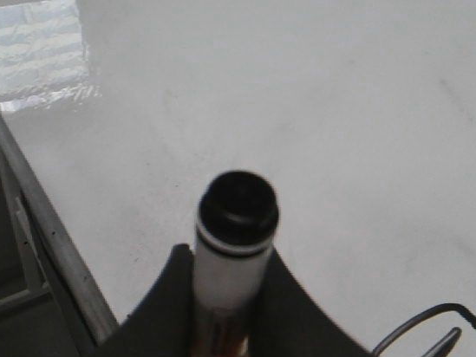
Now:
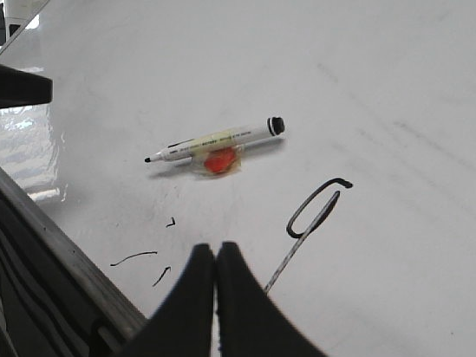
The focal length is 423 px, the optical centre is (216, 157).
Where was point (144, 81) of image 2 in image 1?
[176, 41]
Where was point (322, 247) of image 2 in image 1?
out of view
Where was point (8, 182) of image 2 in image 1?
[15, 149]
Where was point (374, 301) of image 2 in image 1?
out of view
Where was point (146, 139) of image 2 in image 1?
[176, 136]
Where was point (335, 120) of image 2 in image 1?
[463, 197]
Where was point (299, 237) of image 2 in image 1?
out of view
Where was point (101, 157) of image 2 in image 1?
[120, 146]
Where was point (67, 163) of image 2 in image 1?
[80, 141]
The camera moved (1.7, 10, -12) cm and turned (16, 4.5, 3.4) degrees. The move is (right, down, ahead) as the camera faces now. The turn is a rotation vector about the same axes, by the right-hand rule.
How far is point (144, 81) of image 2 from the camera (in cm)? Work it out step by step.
Same point in image 1: (176, 41)
Lens distortion: small
Without the rotation = (176, 41) rotated by (-16, -4.5, -3.4) degrees = (141, 165)
Shift in y = 165 − 81 = 84 px
Pixels from centre = 165 − 157 = 8 px
Depth = (focal length × move down − pixels from centre × move ahead) ÷ shift = (423 × 10 − 8 × (-12)) ÷ 84 = (4230 − (-96)) ÷ 84 = 4326 ÷ 84 = 51.5 cm
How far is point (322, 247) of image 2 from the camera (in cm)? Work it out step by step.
Same point in image 1: out of view, so can't triangulate
Estimated depth ≈ 27.9 cm
